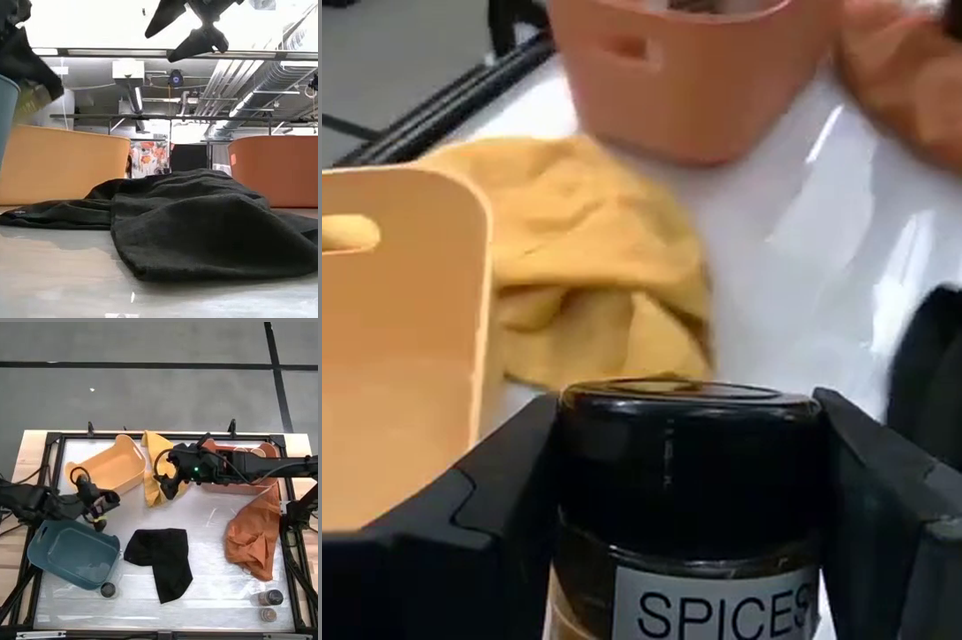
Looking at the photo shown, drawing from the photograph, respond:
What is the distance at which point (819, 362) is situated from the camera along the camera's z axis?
33.0cm

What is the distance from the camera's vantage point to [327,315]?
0.303 metres

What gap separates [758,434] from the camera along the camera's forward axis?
79 mm

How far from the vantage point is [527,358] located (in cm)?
32.7

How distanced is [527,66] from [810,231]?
335 millimetres

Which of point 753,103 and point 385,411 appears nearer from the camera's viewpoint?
point 385,411

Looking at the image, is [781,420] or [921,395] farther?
[921,395]

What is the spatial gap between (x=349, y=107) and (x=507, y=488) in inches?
99.68

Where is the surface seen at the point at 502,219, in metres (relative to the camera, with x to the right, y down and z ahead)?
(-0.090, -0.065, 0.369)

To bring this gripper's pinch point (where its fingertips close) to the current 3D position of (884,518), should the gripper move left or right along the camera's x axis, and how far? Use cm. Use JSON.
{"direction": "right", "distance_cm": 2.2}

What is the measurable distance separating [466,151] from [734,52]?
0.190m

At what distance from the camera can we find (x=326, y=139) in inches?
79.73

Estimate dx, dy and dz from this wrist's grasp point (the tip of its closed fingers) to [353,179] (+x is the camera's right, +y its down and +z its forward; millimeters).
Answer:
(-131, -81, 134)

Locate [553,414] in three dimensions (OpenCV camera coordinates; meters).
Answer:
(-0.015, 0.016, 0.094)

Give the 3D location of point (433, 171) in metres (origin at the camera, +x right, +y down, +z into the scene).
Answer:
(-0.088, -0.063, 0.240)

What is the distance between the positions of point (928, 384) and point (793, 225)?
16.6 cm

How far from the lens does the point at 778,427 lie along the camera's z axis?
80mm

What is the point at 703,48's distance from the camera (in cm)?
36.3

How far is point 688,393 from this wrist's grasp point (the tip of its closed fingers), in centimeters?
1.8

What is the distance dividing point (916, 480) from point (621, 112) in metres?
0.405

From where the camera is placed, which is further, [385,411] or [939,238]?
[939,238]

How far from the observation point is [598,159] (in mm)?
390

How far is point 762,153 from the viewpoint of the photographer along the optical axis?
0.469 metres

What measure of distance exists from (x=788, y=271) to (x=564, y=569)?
0.319 meters

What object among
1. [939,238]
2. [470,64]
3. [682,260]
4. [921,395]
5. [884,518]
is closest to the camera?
[884,518]

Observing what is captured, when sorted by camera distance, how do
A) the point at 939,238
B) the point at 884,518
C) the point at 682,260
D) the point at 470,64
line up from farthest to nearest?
the point at 470,64 → the point at 939,238 → the point at 682,260 → the point at 884,518

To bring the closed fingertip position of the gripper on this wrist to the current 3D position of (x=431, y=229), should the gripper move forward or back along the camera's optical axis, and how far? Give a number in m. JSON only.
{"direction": "forward", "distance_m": 0.152}
